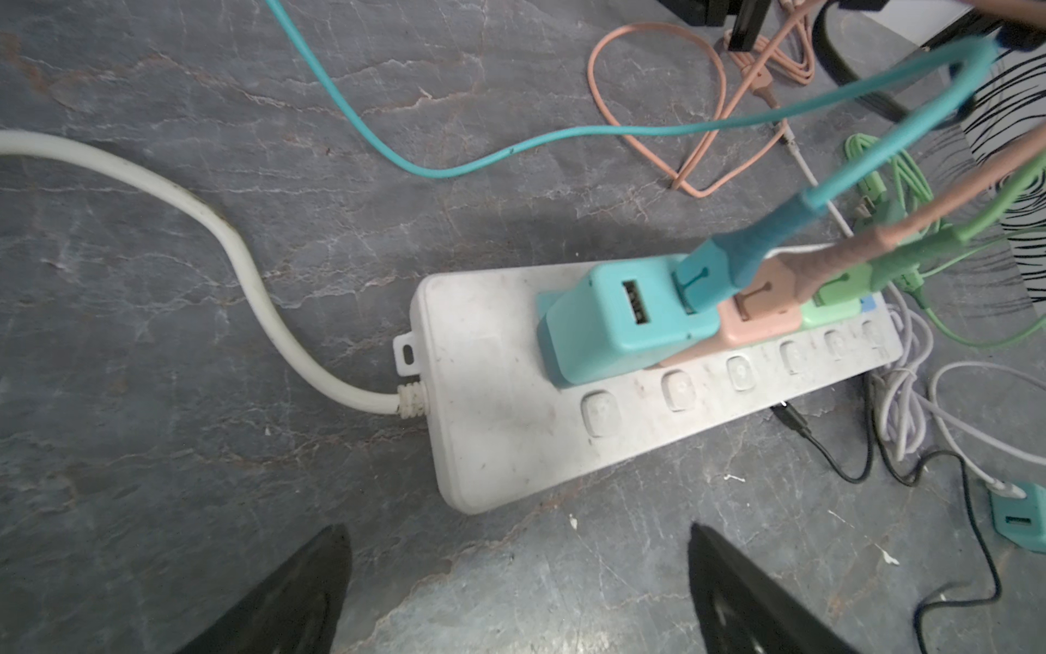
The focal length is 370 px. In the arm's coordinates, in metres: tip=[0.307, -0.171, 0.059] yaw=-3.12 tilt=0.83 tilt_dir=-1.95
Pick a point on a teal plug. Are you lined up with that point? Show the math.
Teal plug: pixel (619, 323)
Where the gripper would land if it went straight down: (488, 518)
Error right in the picture ~ 0.019 m
Error up in the picture ~ 0.051 m
Picture right, in the arm's axes = (cos(yaw), sin(yaw)) = (cos(-3.12), sin(-3.12)) = (-1.000, -0.022)
Picture up, in the arm's axes = (-sin(yaw), cos(yaw)) = (0.022, -1.000)
Move = error right * picture right + error up * picture up = 0.019 * (-1.000, -0.022) + 0.051 * (0.022, -1.000) = (-0.018, -0.051) m
Goal = tip + move = (0.307, -0.171) + (-0.018, -0.051) = (0.289, -0.222) m
Distance to move = sqrt((-0.018)**2 + (-0.051)**2) = 0.054 m
Lined up (within 0.02 m)? 0.054 >= 0.02, so no
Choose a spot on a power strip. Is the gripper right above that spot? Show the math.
Power strip: pixel (521, 434)
Where the gripper would land if it went straight down: (488, 518)
Error right in the picture ~ 0.011 m
Error up in the picture ~ 0.025 m
Picture right, in the arm's axes = (cos(yaw), sin(yaw)) = (cos(-3.12), sin(-3.12)) = (-1.000, -0.022)
Picture up, in the arm's axes = (-sin(yaw), cos(yaw)) = (0.022, -1.000)
Move = error right * picture right + error up * picture up = 0.011 * (-1.000, -0.022) + 0.025 * (0.022, -1.000) = (-0.010, -0.025) m
Goal = tip + move = (0.307, -0.171) + (-0.010, -0.025) = (0.297, -0.196) m
Distance to move = sqrt((-0.010)**2 + (-0.025)**2) = 0.027 m
Lined up (within 0.02 m)? 0.027 >= 0.02, so no
